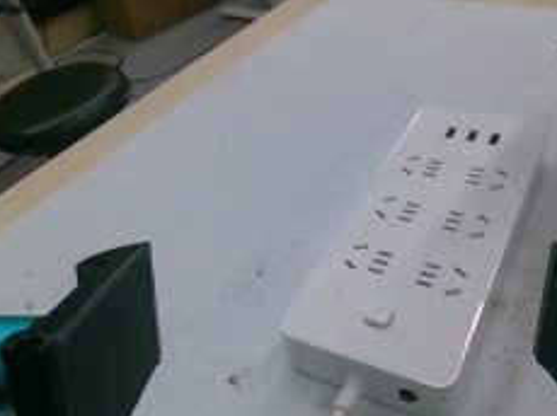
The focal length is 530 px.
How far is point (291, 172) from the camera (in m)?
0.394
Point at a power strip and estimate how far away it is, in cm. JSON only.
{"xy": [383, 322], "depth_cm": 24.3}
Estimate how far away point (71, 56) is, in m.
2.709
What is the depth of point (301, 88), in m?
0.487
